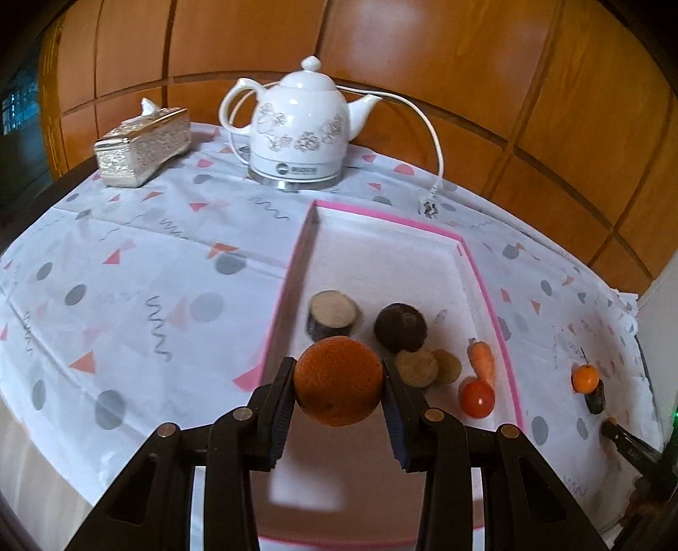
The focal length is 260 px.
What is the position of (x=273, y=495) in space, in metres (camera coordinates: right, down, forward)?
(-0.037, 0.118, 0.117)

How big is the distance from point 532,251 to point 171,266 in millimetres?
587

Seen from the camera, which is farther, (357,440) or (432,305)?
(432,305)

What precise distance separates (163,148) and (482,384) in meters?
0.546

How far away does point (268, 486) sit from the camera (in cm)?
12.0

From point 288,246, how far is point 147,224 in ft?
0.615

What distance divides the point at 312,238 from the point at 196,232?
132mm

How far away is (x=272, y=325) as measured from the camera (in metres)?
0.162

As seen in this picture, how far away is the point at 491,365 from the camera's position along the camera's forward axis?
188 mm

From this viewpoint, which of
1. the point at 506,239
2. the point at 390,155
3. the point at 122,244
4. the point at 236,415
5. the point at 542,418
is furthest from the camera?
the point at 390,155

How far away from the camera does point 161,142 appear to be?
31.3 centimetres

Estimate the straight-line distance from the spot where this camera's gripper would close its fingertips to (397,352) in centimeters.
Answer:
7.1

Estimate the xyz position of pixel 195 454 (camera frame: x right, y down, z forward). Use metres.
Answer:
(-0.044, 0.050, 0.062)

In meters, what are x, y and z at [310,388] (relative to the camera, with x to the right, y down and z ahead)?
(-0.010, 0.037, 0.100)

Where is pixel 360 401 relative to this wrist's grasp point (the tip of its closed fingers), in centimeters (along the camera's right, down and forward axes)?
(1.0, 0.7, -3.3)

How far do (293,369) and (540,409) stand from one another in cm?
25.4

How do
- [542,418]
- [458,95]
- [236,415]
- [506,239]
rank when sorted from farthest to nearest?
1. [506,239]
2. [458,95]
3. [542,418]
4. [236,415]

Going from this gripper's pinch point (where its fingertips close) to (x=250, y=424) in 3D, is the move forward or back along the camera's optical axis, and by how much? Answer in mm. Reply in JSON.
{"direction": "back", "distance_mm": 59}

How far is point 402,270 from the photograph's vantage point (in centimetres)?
26.8

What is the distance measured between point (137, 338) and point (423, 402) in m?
0.208

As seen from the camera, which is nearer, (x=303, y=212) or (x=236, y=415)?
(x=236, y=415)

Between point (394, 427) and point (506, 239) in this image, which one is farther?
point (506, 239)

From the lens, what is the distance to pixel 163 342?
0.168 metres

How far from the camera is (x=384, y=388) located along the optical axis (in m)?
0.102

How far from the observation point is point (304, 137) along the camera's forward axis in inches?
11.43

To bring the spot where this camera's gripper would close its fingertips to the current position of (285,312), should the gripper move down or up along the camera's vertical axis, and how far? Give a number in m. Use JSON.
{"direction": "up", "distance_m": 0.022}

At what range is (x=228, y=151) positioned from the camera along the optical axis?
403mm
